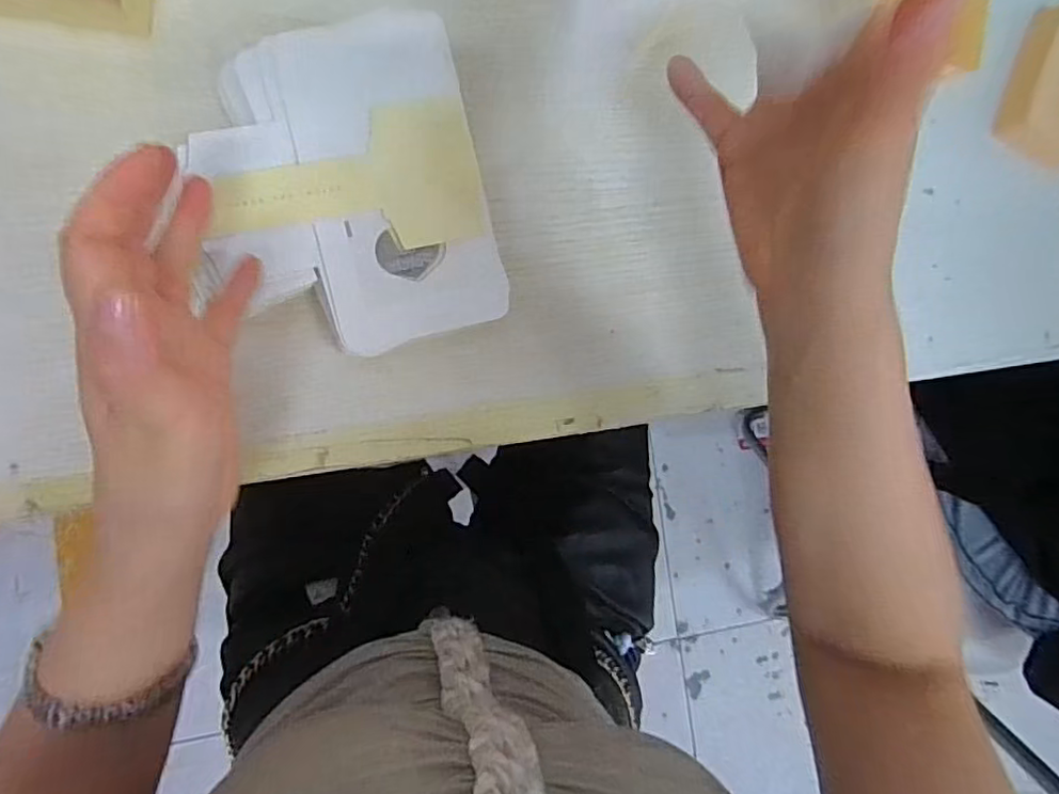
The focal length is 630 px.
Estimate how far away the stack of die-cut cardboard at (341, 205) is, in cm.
35.6
